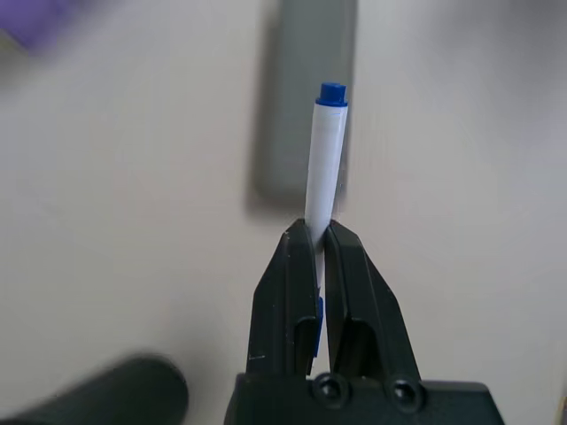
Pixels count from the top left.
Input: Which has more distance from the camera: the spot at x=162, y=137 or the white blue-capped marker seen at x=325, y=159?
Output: The spot at x=162, y=137
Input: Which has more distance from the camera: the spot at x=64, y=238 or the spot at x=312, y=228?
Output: The spot at x=64, y=238
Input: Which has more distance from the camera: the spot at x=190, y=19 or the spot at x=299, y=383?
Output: The spot at x=190, y=19
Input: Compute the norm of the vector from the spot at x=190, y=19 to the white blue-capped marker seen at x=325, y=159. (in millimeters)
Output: 239 mm
